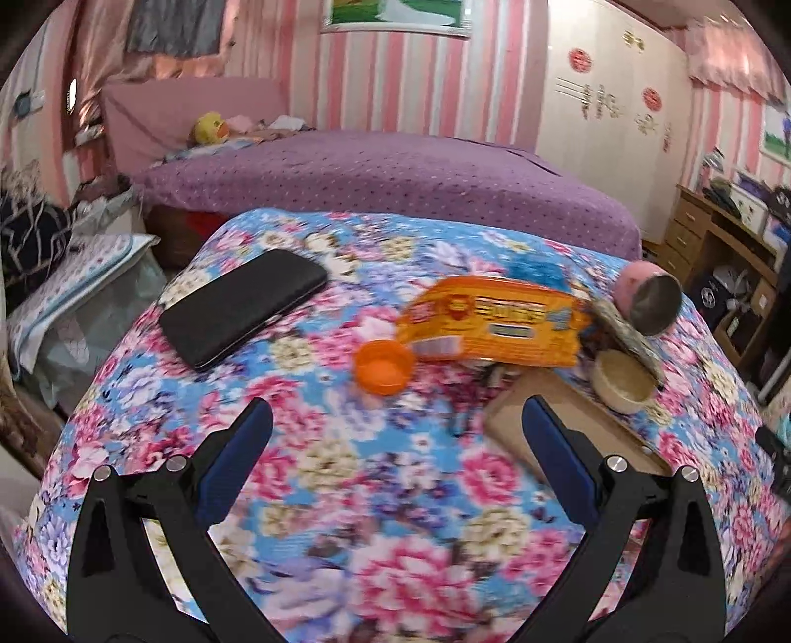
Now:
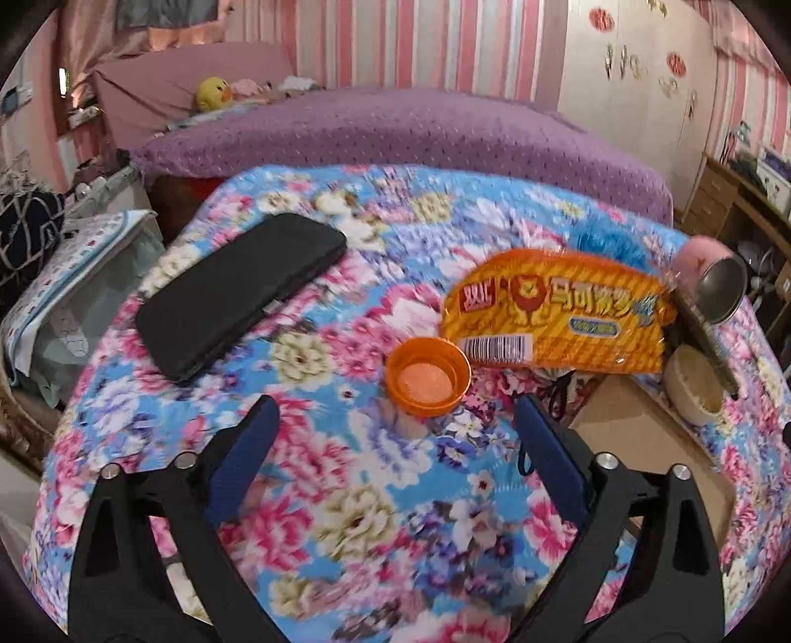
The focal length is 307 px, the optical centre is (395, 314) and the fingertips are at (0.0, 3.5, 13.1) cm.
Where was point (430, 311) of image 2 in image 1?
[389, 325]
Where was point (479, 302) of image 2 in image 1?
[423, 316]
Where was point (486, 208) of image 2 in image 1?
[443, 249]
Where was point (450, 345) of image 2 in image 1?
[401, 346]
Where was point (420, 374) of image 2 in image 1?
[379, 366]
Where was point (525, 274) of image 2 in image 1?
[456, 294]
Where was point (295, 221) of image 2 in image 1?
[288, 256]
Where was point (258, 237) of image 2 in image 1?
[258, 266]
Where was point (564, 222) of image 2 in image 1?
[511, 258]
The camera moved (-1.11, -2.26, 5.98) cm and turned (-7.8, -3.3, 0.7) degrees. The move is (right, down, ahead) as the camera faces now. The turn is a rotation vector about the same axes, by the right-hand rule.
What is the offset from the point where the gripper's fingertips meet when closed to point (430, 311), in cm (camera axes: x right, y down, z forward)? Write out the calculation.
Same point in image 1: (389, 325)
Lens distortion: small
Corrected for the turn = (389, 325) rotated by (7.8, 3.3, -0.7) degrees = (407, 283)
Shift in y = 283 - 311 = -28 px
Pixels from centre = 283 - 314 = -31 px
Depth = (focal length * move down - pixels from centre * move ahead) / shift = (307 * (-2.26) - (-31) * 5.98) / (-28) = (-693.82 - (-185.38)) / (-28) = -508.44 / (-28) = 18.2 cm
Right of the camera = (x - centre x) * depth / focal length = (430 - 395) * 18.2 / 307 = 2.1 cm
Down from the camera = (y - centre y) * depth / focal length = (311 - 314) * 18.2 / 307 = -0.2 cm
From the fingertips = (right, down, depth) - fingertips = (2.1, -0.2, 18.2) - (0.0, 3.5, 13.1) = (2.1, -3.7, 5.1) cm
Would the fingertips close on that exact spot? no
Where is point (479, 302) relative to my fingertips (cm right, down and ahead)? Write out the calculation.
Same point in image 1: (423, 316)
Lens distortion: small
Corrected for the turn = (423, 316) rotated by (7.8, 3.3, -0.7) degrees = (441, 273)
Shift in x = 441 - 479 = -38 px
Pixels from centre = 441 - 395 = 46 px
Depth = (focal length * move right - pixels from centre * move ahead) / shift = (307 * (-1.11) - 46 * 5.98) / (-38) = (-340.77 - 275.08) / (-38) = -615.85 / (-38) = 16.2 cm
Right of the camera ≈ 4.6 cm
Down from the camera ≈ -0.7 cm
From the fingertips = (right, down, depth) - fingertips = (4.6, -0.7, 16.2) - (0.0, 3.5, 13.1) = (4.6, -4.2, 3.1) cm
Would the fingertips close on that exact spot? no
